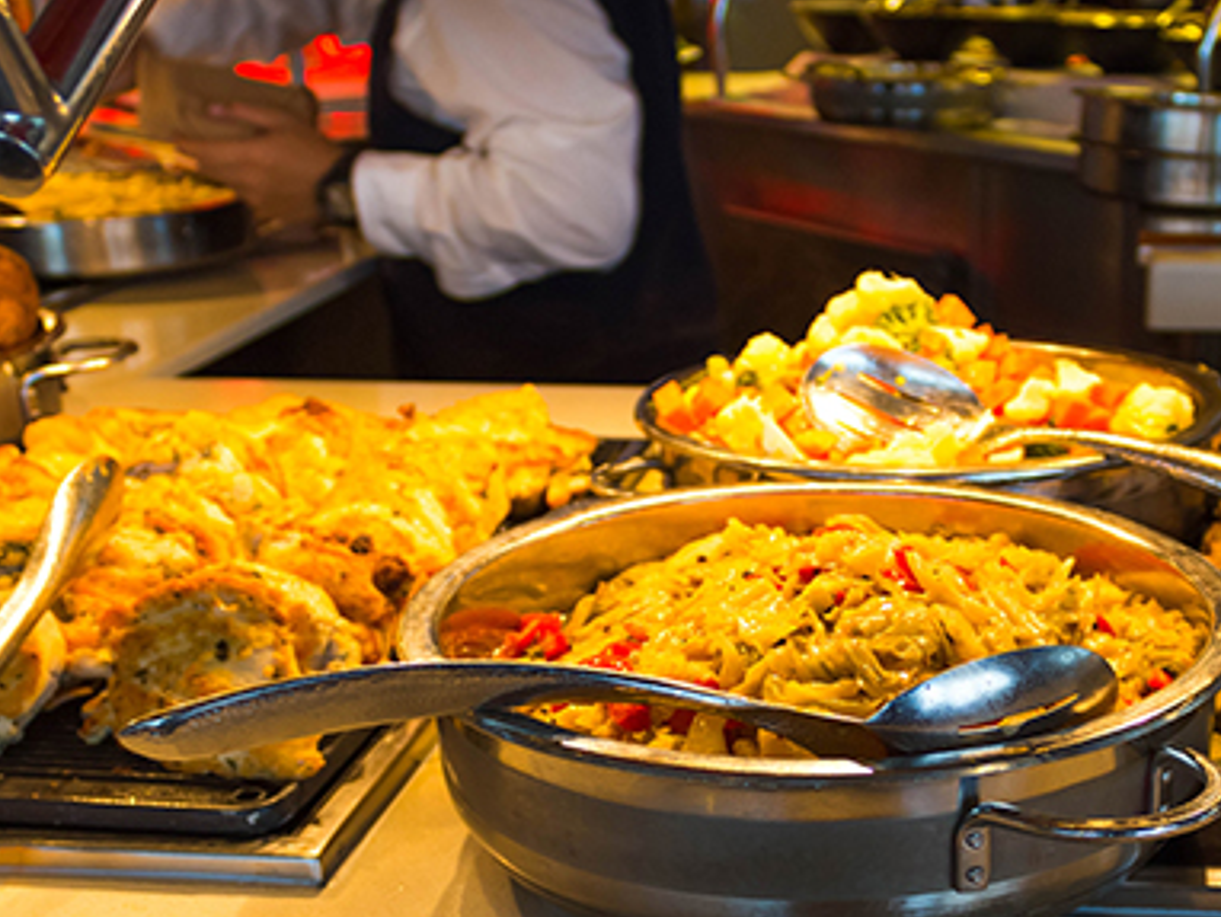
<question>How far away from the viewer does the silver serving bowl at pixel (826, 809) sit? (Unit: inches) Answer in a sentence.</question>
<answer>The camera is 25.2 in from the silver serving bowl at pixel (826, 809).</answer>
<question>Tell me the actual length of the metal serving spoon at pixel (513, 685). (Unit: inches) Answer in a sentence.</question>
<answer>I'd guess 13.1 in.</answer>
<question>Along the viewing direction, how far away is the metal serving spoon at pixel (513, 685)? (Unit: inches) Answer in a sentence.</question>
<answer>I'd estimate 26.1 in.</answer>
